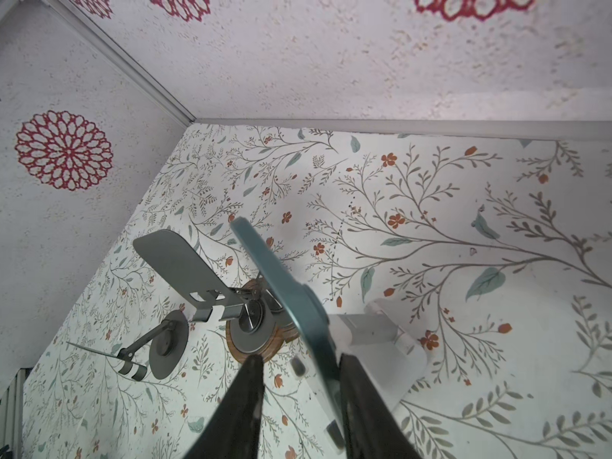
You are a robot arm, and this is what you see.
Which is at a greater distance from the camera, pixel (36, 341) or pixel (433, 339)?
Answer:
Pixel (36, 341) lies farther out.
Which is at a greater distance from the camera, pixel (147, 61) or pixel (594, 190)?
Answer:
Pixel (147, 61) lies farther out.
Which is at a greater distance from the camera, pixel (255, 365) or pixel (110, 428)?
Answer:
Pixel (110, 428) lies farther out.
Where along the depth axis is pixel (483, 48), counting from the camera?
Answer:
22.8 centimetres from the camera.
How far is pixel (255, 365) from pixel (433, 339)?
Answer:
Somewhere around 17.3 centimetres.
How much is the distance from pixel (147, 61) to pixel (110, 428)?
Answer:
Somewhere around 67.1 centimetres.
